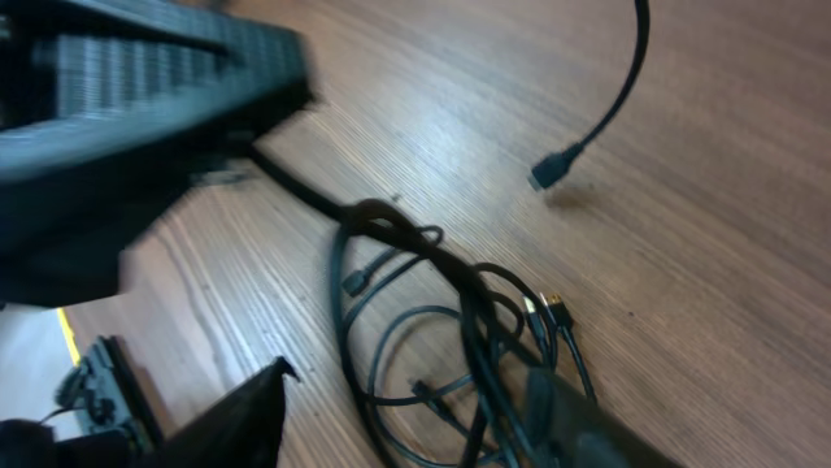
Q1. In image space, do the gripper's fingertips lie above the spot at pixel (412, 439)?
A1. Yes.

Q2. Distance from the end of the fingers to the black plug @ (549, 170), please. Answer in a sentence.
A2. That's about 26 cm.

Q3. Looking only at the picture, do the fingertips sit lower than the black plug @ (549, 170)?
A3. Yes.

